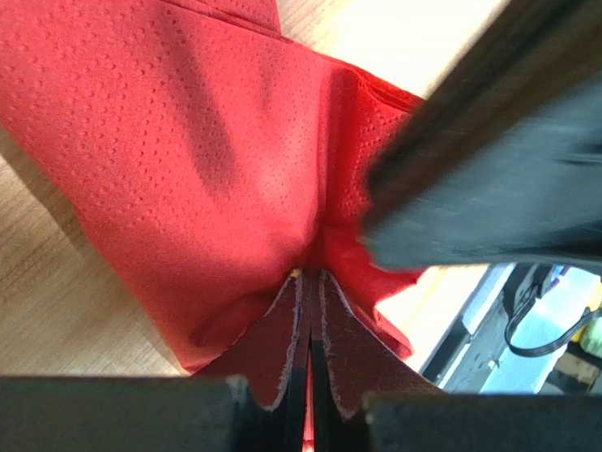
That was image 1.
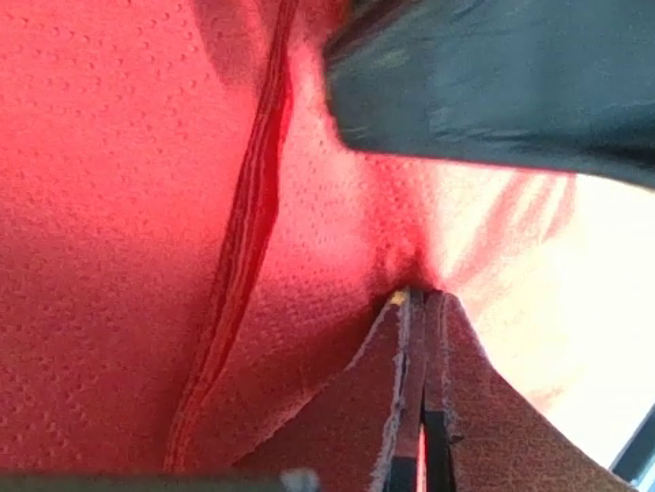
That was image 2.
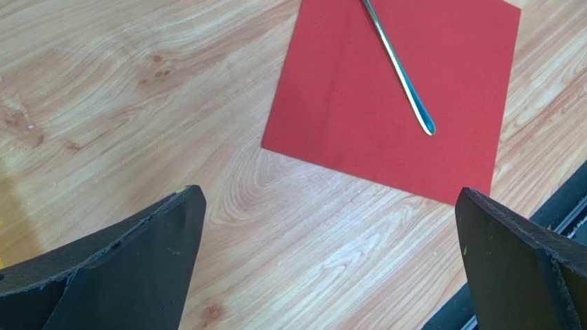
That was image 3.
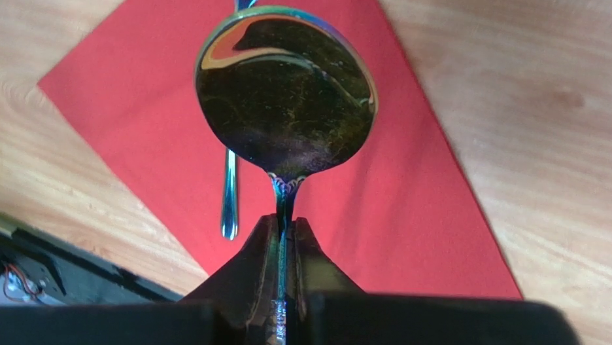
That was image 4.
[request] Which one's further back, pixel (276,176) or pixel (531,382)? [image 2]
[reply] pixel (531,382)
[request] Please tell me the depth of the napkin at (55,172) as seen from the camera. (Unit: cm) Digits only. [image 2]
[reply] 9.2
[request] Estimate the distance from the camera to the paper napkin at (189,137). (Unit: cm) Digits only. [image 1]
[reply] 9.6
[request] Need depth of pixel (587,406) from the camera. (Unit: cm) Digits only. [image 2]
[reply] 25.9
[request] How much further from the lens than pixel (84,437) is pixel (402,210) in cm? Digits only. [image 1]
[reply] 4.6
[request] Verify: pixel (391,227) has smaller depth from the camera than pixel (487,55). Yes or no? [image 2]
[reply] no
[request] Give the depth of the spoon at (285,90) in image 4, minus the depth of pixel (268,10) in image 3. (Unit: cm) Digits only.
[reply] -23.4
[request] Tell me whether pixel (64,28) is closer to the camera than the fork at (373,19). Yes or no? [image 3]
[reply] yes
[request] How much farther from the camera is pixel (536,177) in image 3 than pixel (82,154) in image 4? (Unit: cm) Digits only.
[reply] 12.9
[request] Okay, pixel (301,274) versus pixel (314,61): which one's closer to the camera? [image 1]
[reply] pixel (314,61)
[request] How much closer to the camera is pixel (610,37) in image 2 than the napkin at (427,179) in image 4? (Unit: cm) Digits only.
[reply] 9.8
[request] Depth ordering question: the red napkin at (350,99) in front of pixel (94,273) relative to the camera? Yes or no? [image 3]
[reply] no
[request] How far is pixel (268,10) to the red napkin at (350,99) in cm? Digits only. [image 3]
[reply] 9.2
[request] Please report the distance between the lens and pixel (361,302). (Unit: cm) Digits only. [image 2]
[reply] 13.6
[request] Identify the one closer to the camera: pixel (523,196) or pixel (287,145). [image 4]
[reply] pixel (287,145)
